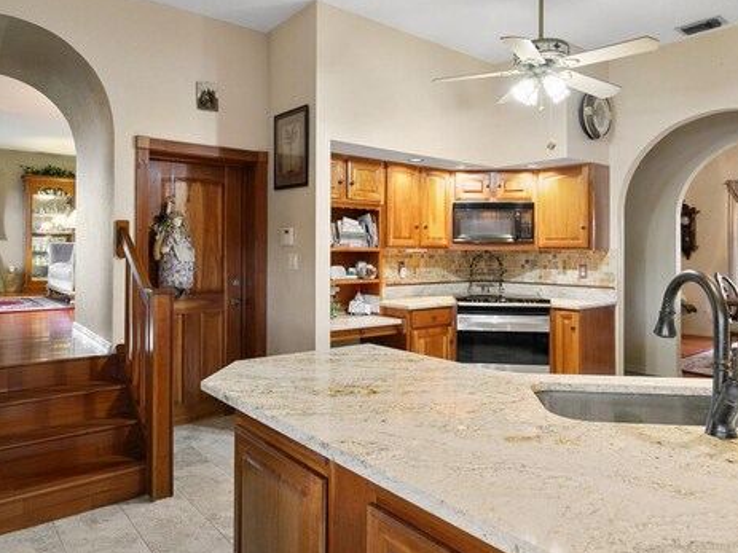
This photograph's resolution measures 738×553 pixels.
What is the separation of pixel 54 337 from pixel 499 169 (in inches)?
170

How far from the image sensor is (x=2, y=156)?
32.6 feet

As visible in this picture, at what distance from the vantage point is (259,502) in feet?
5.89

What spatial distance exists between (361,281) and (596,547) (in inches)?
160

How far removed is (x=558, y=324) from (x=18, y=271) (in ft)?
31.4

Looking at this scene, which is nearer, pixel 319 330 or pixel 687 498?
pixel 687 498

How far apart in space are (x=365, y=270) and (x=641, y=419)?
3281mm

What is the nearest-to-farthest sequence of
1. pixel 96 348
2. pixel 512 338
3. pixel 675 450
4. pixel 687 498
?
pixel 687 498 < pixel 675 450 < pixel 96 348 < pixel 512 338

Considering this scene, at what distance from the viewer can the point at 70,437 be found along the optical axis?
317cm

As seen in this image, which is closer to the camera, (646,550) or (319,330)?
(646,550)

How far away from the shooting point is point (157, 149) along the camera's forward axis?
3977 mm

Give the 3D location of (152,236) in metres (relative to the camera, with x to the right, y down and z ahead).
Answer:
(-1.62, -0.30, 4.14)

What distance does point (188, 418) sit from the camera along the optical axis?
4.45 metres

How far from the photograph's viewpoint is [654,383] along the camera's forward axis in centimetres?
196

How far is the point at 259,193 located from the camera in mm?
4551

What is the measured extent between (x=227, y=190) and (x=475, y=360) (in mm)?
2640

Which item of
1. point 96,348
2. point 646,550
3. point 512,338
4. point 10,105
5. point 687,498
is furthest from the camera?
point 10,105

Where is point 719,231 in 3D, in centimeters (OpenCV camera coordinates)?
(577, -75, 942)

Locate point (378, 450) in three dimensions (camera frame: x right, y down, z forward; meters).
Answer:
(0.02, 0.39, 1.27)

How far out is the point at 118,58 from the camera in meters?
3.81

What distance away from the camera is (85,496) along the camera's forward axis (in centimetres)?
301

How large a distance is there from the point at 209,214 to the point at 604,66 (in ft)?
12.5

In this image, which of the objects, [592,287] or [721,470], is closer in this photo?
[721,470]
